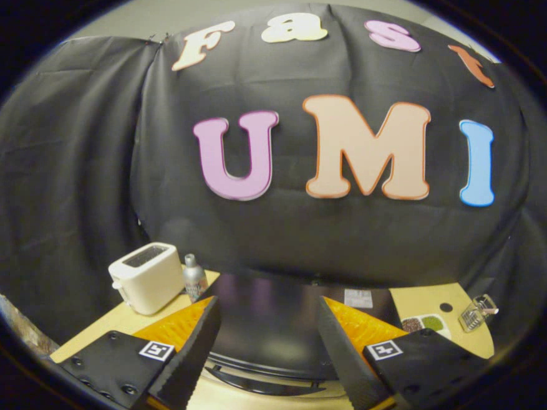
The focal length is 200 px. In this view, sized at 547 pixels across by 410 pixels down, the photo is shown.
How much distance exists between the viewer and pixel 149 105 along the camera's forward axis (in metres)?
0.631

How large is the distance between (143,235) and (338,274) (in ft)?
2.738

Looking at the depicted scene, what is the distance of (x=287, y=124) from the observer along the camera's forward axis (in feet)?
1.736

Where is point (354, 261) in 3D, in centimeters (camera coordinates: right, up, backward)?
(25.4, -19.9, -58.1)

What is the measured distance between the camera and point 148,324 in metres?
0.372

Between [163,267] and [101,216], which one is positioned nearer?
[163,267]

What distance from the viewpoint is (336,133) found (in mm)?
493

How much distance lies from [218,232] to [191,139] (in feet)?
1.260

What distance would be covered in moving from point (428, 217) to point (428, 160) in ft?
0.620

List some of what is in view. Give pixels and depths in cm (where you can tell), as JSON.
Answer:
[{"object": "clear glass", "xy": [476, 311]}, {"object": "silver bottle", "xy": [194, 277], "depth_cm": 44.0}, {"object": "small white dish", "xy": [422, 323], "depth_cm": 33.6}, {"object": "white slot toaster", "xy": [148, 277], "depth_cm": 41.2}, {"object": "black toaster oven", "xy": [270, 325], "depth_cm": 24.2}]

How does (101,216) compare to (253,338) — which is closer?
(253,338)

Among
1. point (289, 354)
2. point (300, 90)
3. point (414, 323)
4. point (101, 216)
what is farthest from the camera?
point (101, 216)

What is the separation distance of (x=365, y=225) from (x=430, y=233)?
0.726ft

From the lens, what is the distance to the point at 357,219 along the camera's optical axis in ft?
1.802

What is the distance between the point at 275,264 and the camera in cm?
66.7

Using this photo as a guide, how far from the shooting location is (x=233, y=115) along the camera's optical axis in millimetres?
568

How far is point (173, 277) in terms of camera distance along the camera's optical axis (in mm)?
506

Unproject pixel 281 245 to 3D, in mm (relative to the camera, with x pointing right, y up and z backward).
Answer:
(26, -149, -641)
